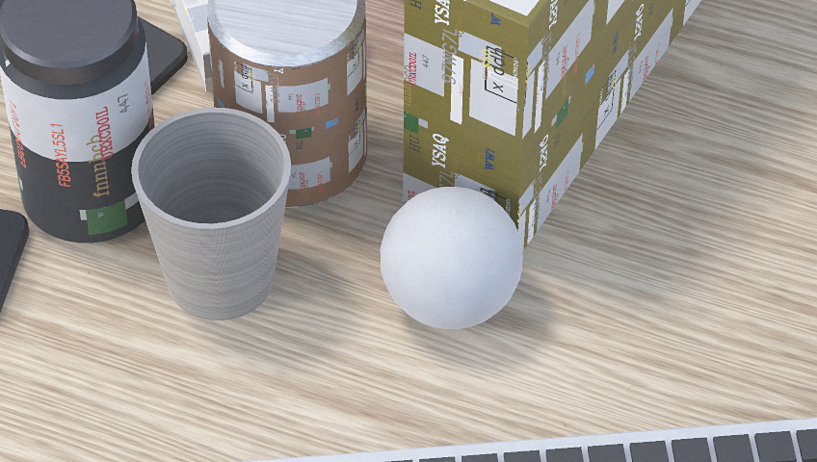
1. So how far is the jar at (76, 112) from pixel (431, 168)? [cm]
The distance is about 17 centimetres.
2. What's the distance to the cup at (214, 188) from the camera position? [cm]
Roughly 127 centimetres.
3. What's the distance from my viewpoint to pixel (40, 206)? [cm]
Depth: 127 centimetres.
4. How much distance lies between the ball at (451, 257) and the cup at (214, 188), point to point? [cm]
Looks like 13 centimetres.
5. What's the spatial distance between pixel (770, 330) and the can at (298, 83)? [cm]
Best guess: 25 centimetres.
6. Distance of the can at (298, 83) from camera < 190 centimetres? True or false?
True
